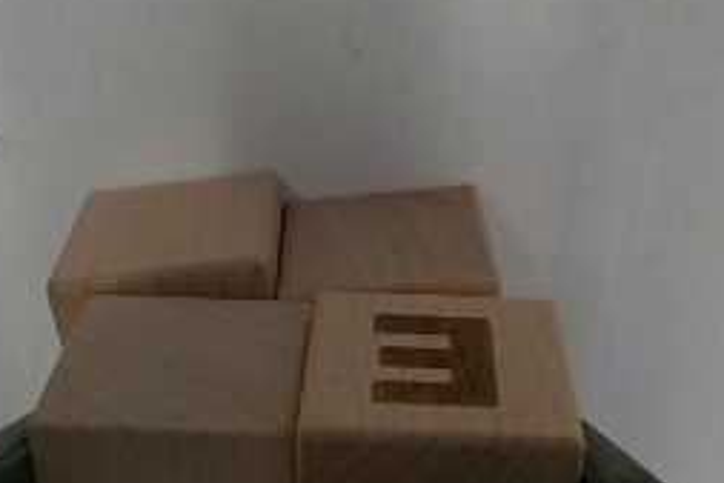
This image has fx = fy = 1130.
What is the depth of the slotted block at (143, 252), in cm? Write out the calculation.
Physical size ≈ 3.1 cm
Edges: (55, 270), (280, 226)
Size in pixels = √((280 - 55)² + (270 - 226)²) = 229 px
Depth = focal length × physical size / size in pixels = 1130 × 3.1 / 229 = 15.3 cm
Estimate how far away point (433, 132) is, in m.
0.168
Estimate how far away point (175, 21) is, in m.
0.159
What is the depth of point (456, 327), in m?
0.137
